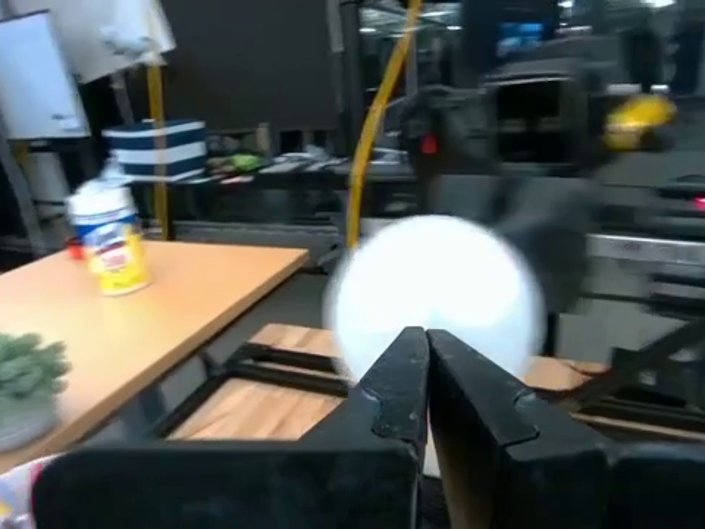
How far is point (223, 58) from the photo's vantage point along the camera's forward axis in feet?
11.11

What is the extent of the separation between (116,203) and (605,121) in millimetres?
970

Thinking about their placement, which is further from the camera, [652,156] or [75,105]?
[75,105]

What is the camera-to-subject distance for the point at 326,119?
3314 millimetres

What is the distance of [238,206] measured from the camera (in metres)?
3.63

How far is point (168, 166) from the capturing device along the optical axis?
2.27 m

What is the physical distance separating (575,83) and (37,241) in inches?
169.59

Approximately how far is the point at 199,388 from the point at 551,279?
2.292 ft

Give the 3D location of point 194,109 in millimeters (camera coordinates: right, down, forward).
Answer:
(-1165, -1147, 3576)

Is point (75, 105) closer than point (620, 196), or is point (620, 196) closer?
point (620, 196)

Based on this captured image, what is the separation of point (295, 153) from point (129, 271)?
5.245 ft

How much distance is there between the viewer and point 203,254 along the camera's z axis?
1.23m

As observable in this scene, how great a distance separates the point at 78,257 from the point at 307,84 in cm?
236.5

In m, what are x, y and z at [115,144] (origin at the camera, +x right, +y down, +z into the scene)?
(-1.148, -0.581, 2.356)

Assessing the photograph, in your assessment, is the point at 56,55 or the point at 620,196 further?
the point at 56,55

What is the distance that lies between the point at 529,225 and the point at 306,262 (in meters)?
1.02

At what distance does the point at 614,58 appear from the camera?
22.7cm

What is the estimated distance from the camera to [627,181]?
0.721ft

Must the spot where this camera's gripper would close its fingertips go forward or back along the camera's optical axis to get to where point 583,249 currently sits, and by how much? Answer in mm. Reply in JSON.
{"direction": "forward", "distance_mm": 94}

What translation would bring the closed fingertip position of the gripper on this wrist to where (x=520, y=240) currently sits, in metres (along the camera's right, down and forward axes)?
(0.056, -0.030, 0.091)

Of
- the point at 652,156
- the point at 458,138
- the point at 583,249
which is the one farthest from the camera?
the point at 458,138

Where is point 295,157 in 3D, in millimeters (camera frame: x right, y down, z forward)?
(-282, -536, 2417)

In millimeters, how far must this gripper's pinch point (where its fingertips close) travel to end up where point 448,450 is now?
29

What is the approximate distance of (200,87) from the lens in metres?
3.51

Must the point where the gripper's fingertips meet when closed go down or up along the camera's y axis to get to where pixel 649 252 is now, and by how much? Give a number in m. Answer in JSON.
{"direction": "up", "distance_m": 0.025}

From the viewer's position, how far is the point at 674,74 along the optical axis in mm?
3124

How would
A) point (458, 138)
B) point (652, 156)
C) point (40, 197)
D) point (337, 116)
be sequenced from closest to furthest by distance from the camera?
point (652, 156) → point (458, 138) → point (337, 116) → point (40, 197)
